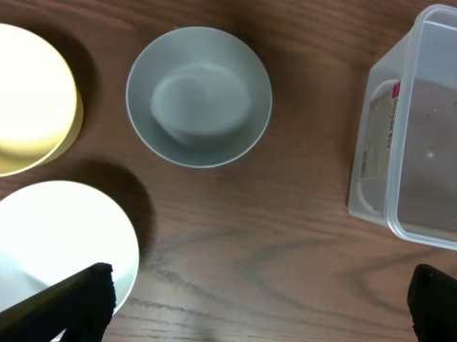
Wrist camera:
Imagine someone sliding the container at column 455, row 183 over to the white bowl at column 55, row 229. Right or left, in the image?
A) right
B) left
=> B) left
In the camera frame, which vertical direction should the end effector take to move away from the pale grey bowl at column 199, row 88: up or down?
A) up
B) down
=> B) down
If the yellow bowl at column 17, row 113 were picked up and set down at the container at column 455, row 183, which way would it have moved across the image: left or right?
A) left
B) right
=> B) right
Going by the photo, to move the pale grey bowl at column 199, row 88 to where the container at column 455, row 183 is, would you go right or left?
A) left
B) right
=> B) right
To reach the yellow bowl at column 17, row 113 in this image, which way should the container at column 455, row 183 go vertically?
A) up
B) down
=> A) up
